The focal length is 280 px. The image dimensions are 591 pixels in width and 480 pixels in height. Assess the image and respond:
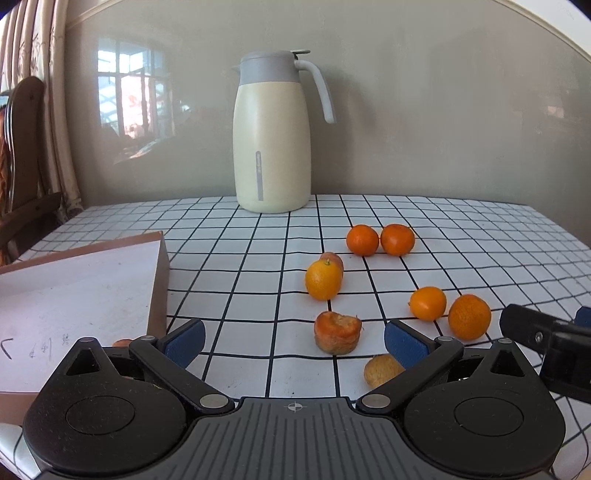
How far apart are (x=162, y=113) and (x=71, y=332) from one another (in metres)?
0.50

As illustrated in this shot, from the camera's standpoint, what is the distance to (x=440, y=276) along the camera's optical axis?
0.936ft

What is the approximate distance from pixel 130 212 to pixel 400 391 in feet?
1.93

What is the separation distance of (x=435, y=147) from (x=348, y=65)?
255 millimetres

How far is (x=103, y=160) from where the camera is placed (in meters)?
0.55

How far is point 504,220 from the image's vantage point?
0.44m

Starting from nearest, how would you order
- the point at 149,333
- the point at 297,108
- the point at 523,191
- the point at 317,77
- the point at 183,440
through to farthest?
1. the point at 183,440
2. the point at 149,333
3. the point at 317,77
4. the point at 297,108
5. the point at 523,191

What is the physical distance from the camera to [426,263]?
31.0 centimetres

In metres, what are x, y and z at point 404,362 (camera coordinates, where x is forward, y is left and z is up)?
(0.111, -0.049, -0.048)

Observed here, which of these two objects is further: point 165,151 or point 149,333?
point 165,151

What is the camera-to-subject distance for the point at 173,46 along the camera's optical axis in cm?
42.9

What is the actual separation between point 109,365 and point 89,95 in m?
0.75

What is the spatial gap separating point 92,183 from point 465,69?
963mm

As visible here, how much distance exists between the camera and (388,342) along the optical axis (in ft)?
0.43

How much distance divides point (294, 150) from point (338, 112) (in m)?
0.17

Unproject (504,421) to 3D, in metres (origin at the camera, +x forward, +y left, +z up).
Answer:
(0.042, -0.050, -0.039)

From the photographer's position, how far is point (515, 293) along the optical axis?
0.799 ft

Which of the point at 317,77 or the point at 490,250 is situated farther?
the point at 317,77

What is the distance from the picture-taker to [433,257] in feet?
1.06

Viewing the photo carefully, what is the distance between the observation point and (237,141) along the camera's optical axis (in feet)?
1.37

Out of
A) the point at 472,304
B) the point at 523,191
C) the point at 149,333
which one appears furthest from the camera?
the point at 523,191

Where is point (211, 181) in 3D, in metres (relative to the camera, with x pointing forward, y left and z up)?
(0.575, 0.185, 0.163)

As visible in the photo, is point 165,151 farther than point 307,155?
Yes
